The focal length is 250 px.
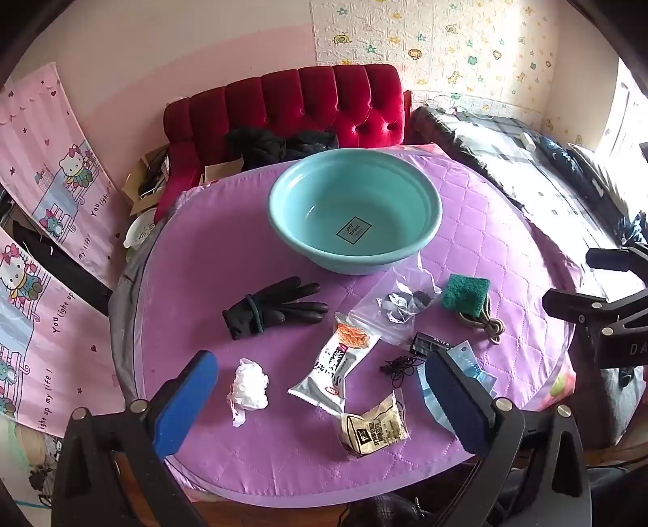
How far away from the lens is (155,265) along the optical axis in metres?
0.43

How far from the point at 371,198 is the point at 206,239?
338 mm

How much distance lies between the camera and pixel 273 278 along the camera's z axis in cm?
40.5

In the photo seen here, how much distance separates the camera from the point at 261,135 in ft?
3.10

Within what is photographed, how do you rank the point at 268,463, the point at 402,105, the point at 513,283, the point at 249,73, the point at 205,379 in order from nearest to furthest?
the point at 205,379
the point at 268,463
the point at 513,283
the point at 249,73
the point at 402,105

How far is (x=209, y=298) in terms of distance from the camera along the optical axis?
392mm

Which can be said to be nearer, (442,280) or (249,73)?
(442,280)

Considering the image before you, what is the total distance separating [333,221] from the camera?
455 millimetres

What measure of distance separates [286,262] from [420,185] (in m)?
0.27

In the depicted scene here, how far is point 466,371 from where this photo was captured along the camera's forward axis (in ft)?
0.83

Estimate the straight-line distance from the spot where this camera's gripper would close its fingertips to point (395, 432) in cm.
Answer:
21.4

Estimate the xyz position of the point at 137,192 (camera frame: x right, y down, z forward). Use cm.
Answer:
(-97.4, -47.0, 100.8)

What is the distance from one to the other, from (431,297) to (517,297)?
0.602ft

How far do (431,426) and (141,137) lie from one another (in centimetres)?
170.9

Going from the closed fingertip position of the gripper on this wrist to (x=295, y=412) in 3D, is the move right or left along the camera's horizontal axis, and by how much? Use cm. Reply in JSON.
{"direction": "left", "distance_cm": 3.2}

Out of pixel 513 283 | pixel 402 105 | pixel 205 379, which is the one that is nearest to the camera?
pixel 205 379

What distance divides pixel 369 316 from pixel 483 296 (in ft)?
0.56

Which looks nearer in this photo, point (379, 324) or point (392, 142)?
point (379, 324)

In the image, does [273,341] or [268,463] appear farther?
[273,341]

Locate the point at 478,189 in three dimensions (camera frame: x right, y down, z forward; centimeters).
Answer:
(37.3, -21.5, 47.0)

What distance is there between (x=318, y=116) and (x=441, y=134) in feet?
2.17

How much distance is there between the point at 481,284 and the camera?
320 mm

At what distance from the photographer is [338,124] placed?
1.07 meters

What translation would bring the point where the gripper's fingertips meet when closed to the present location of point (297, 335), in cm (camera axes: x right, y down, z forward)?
(-3.2, 4.4, 22.3)

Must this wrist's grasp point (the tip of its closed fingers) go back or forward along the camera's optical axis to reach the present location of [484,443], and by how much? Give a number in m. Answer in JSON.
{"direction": "back", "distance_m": 0.077}

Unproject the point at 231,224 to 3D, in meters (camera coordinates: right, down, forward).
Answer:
(-0.179, -0.114, 0.476)

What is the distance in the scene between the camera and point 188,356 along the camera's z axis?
34.0cm
